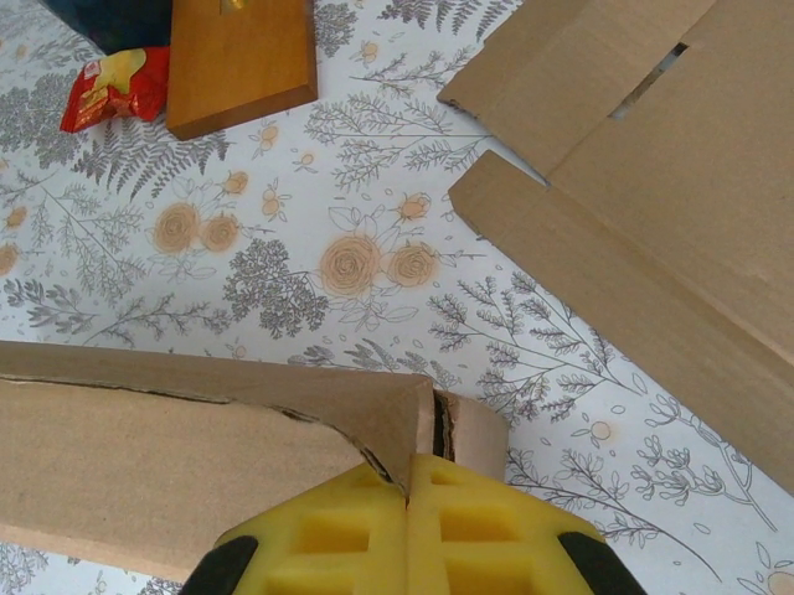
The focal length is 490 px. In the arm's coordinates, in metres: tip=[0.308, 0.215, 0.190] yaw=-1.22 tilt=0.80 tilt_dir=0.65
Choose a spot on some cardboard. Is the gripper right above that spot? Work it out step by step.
Cardboard: at (658, 229)
Spot straight below the gripper: (500, 464)
Gap right in the picture ≈ 0.092 m
Gap up in the picture ≈ 0.114 m
Picture right, in the arm's axes = (cos(yaw), sin(yaw)) = (cos(-1.22), sin(-1.22)) = (0.344, -0.939)
Picture up, in the arm's axes = (-sin(yaw), cos(yaw)) = (0.939, 0.344)
Move = gap right × picture right + gap up × picture up = 0.092 × (0.344, -0.939) + 0.114 × (0.939, 0.344) = (0.139, -0.047) m
Goal = tip + move = (0.308, 0.215) + (0.139, -0.047) = (0.447, 0.168) m
Length of the move = √(0.139² + (-0.047)²) = 0.147 m
Lined up (within 0.02 m)? 0.147 ≥ 0.02, so no
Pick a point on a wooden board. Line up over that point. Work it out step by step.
Wooden board: at (243, 61)
Spot straight below the gripper: (500, 464)
Gap right in the picture ≈ -0.163 m
Gap up in the picture ≈ 0.288 m
Picture right, in the arm's axes = (cos(yaw), sin(yaw)) = (cos(-1.22), sin(-1.22)) = (0.344, -0.939)
Picture up, in the arm's axes = (-sin(yaw), cos(yaw)) = (0.939, 0.344)
Move = gap right × picture right + gap up × picture up = -0.163 × (0.344, -0.939) + 0.288 × (0.939, 0.344) = (0.214, 0.252) m
Goal = tip + move = (0.308, 0.215) + (0.214, 0.252) = (0.522, 0.467) m
Length of the move = √(0.214² + 0.252²) = 0.331 m
Lined up before the move (within 0.02 m)? 0.331 ≥ 0.02, so no
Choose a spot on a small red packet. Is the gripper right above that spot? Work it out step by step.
Small red packet: at (125, 83)
Spot straight below the gripper: (500, 464)
Gap right in the picture ≈ -0.259 m
Gap up in the picture ≈ 0.282 m
Picture right, in the arm's axes = (cos(yaw), sin(yaw)) = (cos(-1.22), sin(-1.22)) = (0.344, -0.939)
Picture up, in the arm's axes = (-sin(yaw), cos(yaw)) = (0.939, 0.344)
Move = gap right × picture right + gap up × picture up = -0.259 × (0.344, -0.939) + 0.282 × (0.939, 0.344) = (0.176, 0.340) m
Goal = tip + move = (0.308, 0.215) + (0.176, 0.340) = (0.484, 0.555) m
Length of the move = √(0.176² + 0.340²) = 0.383 m
Lined up (within 0.02 m)? 0.383 ≥ 0.02, so no
